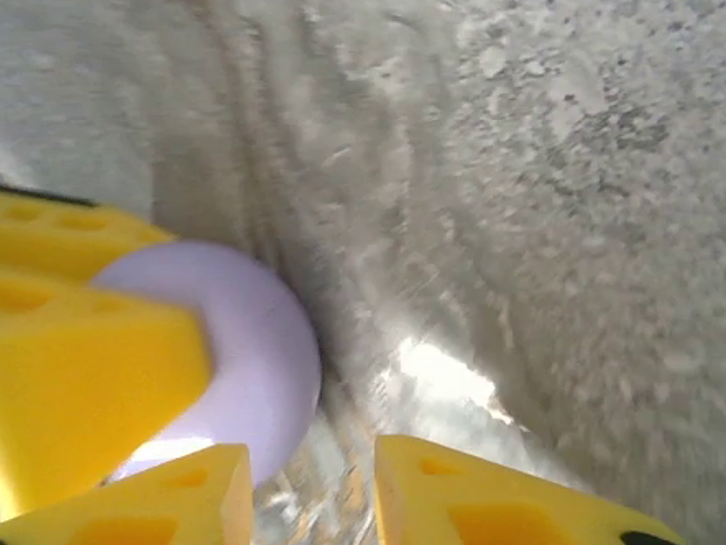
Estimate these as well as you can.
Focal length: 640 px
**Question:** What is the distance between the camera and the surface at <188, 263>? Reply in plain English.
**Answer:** That's 111 mm.

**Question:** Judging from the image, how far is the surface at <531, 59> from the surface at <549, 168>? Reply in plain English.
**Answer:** My estimate is 15 mm.

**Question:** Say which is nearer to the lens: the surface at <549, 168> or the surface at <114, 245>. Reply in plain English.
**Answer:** The nearer one is the surface at <549, 168>.

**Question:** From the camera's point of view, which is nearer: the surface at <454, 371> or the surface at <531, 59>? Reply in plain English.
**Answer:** The nearer one is the surface at <531, 59>.

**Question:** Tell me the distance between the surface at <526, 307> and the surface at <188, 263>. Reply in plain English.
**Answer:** Around 57 mm.

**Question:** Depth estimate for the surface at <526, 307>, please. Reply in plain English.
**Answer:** Around 95 mm.

